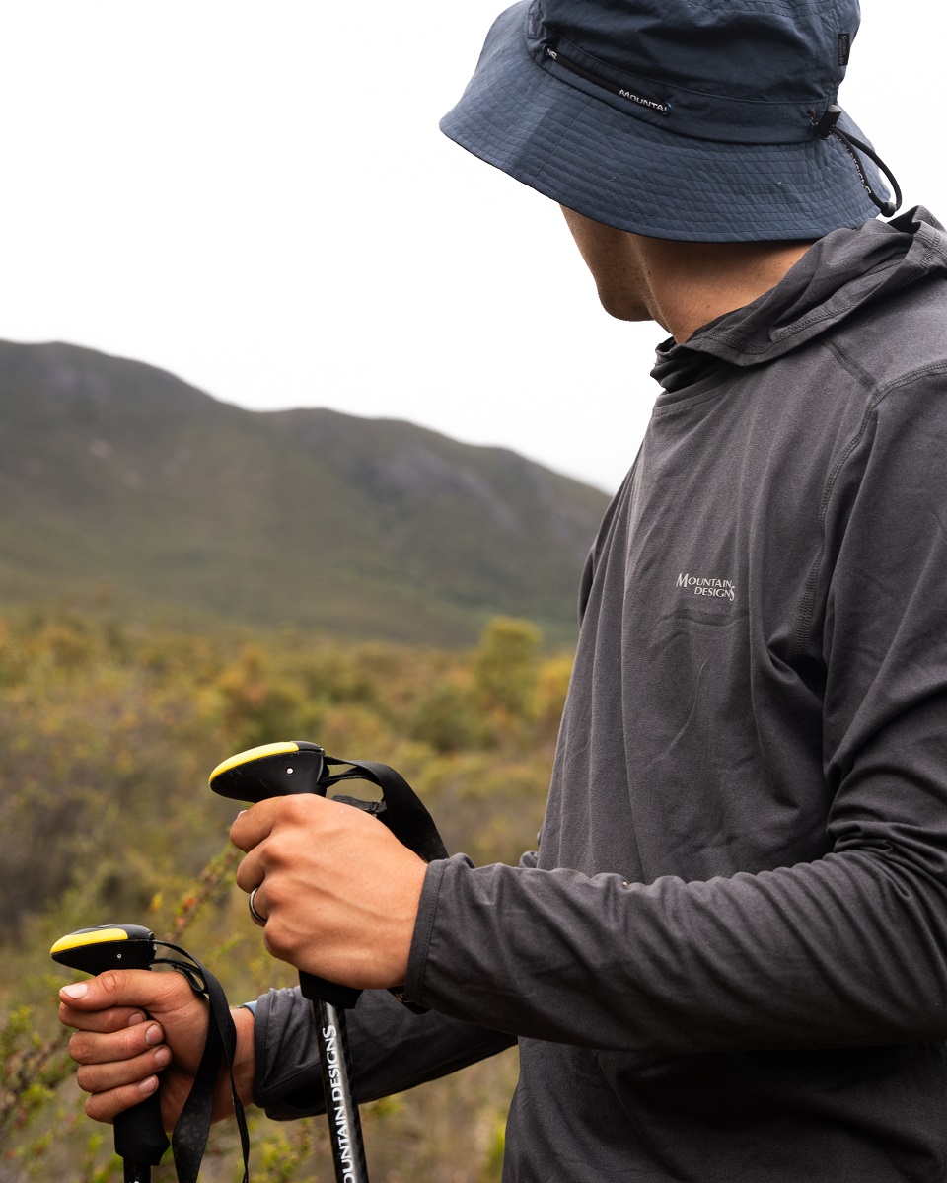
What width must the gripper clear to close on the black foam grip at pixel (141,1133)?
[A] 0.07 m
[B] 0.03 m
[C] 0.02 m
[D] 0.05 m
B

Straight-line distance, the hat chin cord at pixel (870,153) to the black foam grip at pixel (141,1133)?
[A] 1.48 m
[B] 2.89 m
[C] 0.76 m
C

